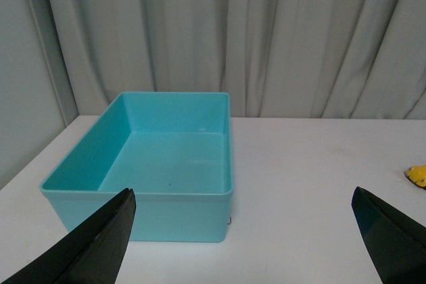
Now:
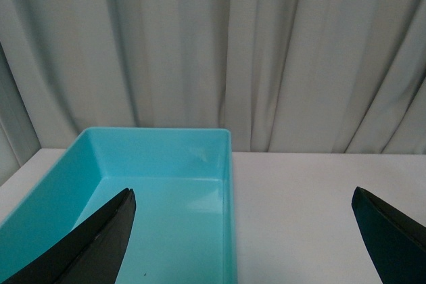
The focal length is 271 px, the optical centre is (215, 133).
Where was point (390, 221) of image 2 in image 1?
on the gripper
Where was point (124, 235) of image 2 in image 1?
on the gripper
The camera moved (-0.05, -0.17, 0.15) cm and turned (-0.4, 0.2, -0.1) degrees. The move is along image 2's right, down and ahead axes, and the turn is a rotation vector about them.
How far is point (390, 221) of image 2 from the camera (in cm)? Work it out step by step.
Match in image 1: it moves with the camera, so can't triangulate
Depth: about 8.1 cm
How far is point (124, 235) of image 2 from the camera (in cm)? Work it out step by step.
Match in image 1: it moves with the camera, so can't triangulate
Depth: about 9.1 cm
